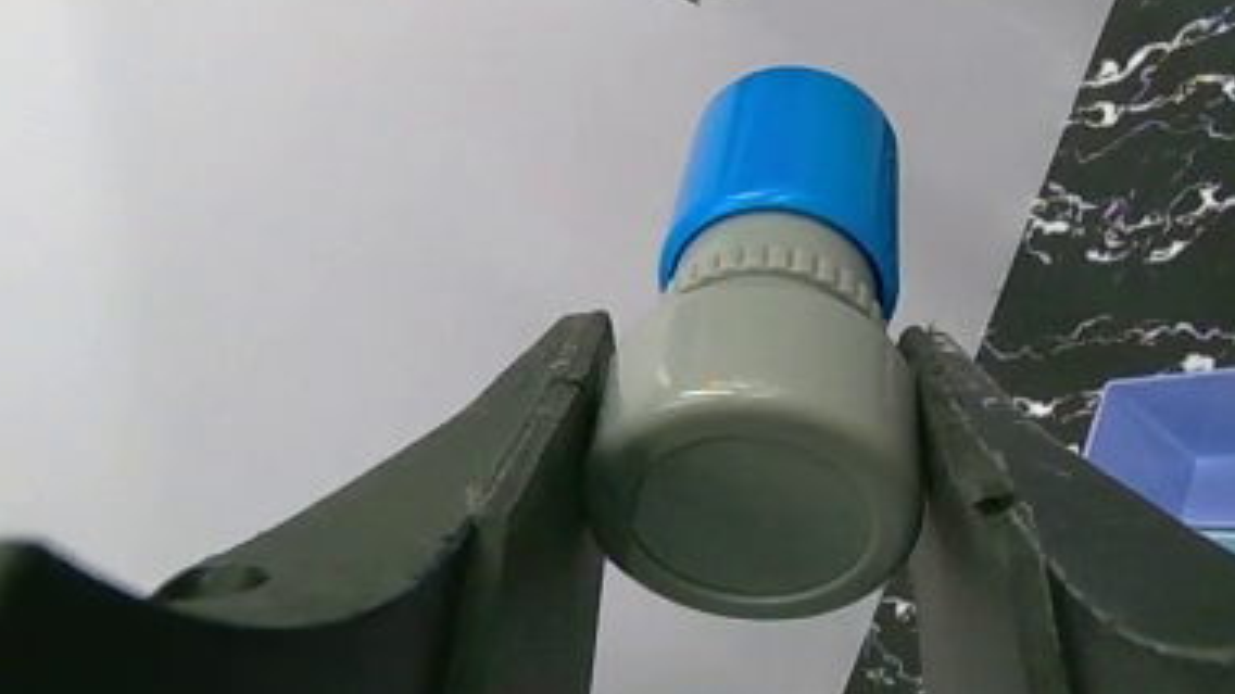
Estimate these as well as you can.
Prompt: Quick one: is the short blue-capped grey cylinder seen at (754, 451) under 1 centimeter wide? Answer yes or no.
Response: no

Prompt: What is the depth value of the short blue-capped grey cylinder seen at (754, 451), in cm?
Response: 11.4 centimeters

